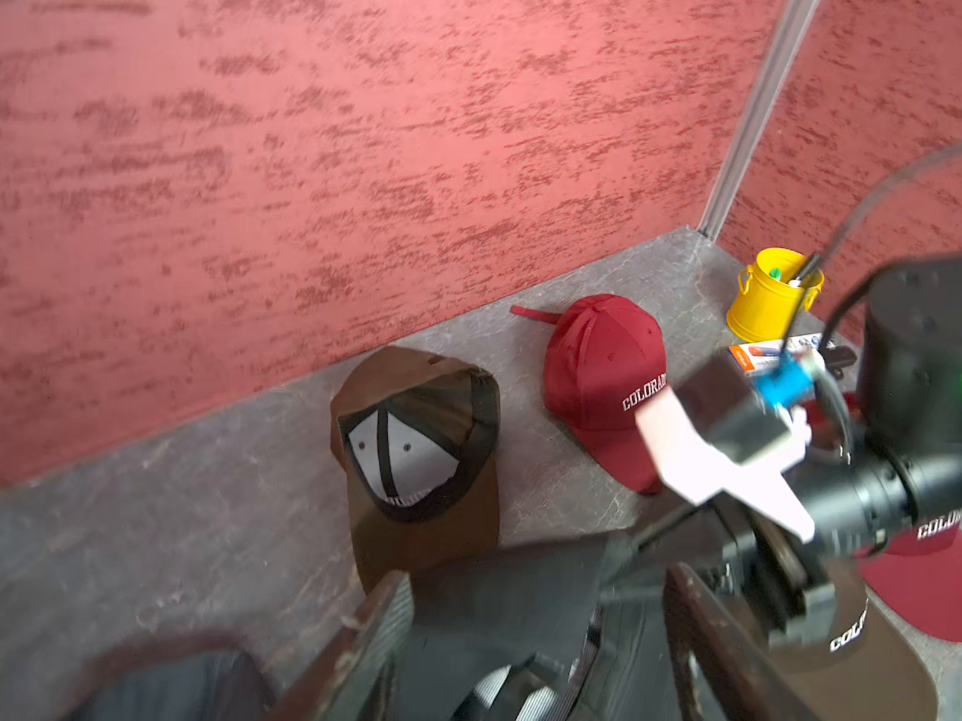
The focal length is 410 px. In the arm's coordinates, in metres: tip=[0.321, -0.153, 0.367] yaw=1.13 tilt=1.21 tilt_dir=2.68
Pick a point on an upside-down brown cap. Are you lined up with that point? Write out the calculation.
Upside-down brown cap: at (421, 449)
Spot straight below the gripper: (515, 711)
Error right in the picture ~ -0.126 m
Error up in the picture ~ 0.236 m
Picture right, in the arm's axes = (cos(yaw), sin(yaw)) = (cos(1.13), sin(1.13)) = (0.427, 0.904)
Picture up, in the arm's axes = (-sin(yaw), cos(yaw)) = (-0.904, 0.427)
Move = error right * picture right + error up * picture up = -0.126 * (0.427, 0.904) + 0.236 * (-0.904, 0.427) = (-0.267, -0.013) m
Target = tip + move = (0.321, -0.153) + (-0.267, -0.013) = (0.054, -0.166) m
Distance to move = sqrt((-0.267)**2 + (-0.013)**2) = 0.267 m
Lined up (within 0.02 m)? 0.267 >= 0.02, so no
